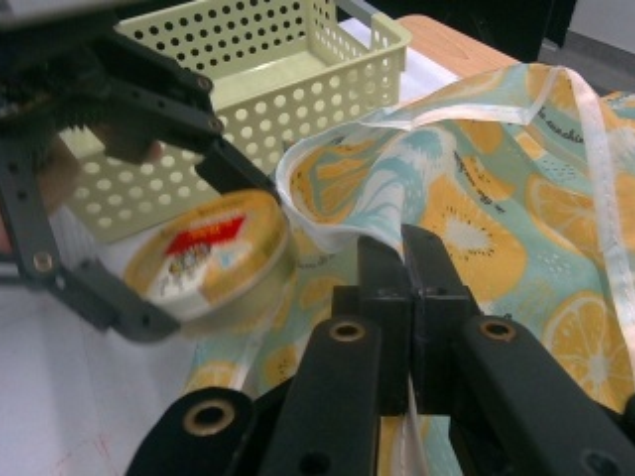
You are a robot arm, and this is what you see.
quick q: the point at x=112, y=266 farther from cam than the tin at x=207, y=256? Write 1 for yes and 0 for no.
1
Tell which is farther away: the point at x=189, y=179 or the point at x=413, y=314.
the point at x=189, y=179
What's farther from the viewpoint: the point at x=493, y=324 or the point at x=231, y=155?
the point at x=231, y=155
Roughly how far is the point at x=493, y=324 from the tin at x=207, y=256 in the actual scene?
12.0cm
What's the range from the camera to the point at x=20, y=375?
28.2cm
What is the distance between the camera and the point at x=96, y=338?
29.1cm
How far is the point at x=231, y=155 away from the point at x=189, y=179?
14.7cm
